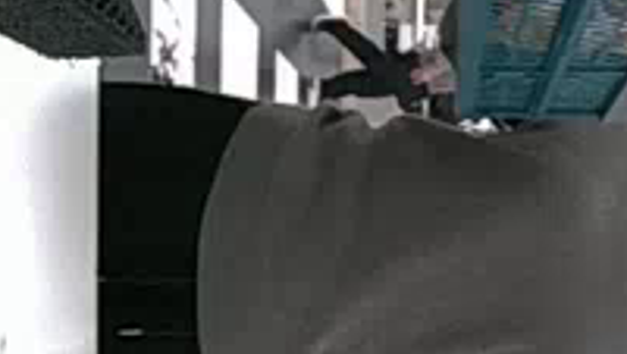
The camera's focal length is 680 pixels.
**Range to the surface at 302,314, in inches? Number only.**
26.0

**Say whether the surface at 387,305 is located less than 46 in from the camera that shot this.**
Yes.

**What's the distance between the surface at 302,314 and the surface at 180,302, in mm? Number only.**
123

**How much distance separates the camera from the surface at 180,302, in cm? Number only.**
68.4

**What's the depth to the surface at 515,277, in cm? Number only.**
64.6

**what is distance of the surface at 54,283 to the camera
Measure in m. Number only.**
0.605

